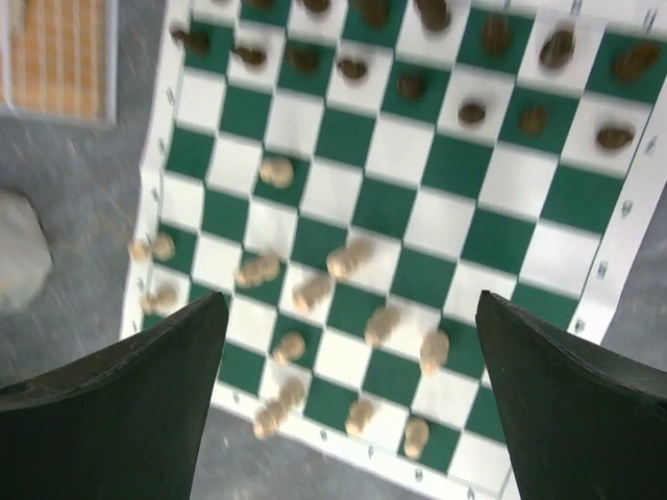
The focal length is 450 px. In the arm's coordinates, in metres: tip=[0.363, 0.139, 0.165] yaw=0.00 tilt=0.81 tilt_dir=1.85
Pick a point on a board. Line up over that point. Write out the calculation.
Board: at (500, 210)
Spot straight below the gripper: (417, 252)
Offset right in the picture ≈ 0.051 m
Offset up in the picture ≈ 0.027 m
Picture right, in the arm's axes = (cos(yaw), sin(yaw)) = (cos(0.00), sin(0.00)) = (1.000, 0.000)
Picture up, in the arm's axes = (-sin(yaw), cos(yaw)) = (0.000, 1.000)
Move = offset right · picture right + offset up · picture up = 0.051 · (1.000, 0.000) + 0.027 · (0.000, 1.000) = (0.051, 0.027) m
Goal = tip + move = (0.363, 0.139) + (0.051, 0.027) = (0.414, 0.166) m
Length of the move = √(0.051² + 0.027²) = 0.058 m
Lined up before the move (within 0.02 m)? 0.058 ≥ 0.02, so no
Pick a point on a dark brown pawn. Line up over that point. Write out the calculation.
Dark brown pawn: at (633, 63)
Spot straight below the gripper: (417, 252)
Offset right in the picture ≈ 0.116 m
Offset up in the picture ≈ 0.104 m
Picture right, in the arm's axes = (cos(yaw), sin(yaw)) = (cos(0.00), sin(0.00)) = (1.000, 0.000)
Picture up, in the arm's axes = (-sin(yaw), cos(yaw)) = (0.000, 1.000)
Move = offset right · picture right + offset up · picture up = 0.116 · (1.000, 0.000) + 0.104 · (0.000, 1.000) = (0.116, 0.104) m
Goal = tip + move = (0.363, 0.139) + (0.116, 0.104) = (0.479, 0.243) m
Length of the move = √(0.116² + 0.104²) = 0.156 m
Lined up before the move (within 0.02 m)? 0.156 ≥ 0.02, so no
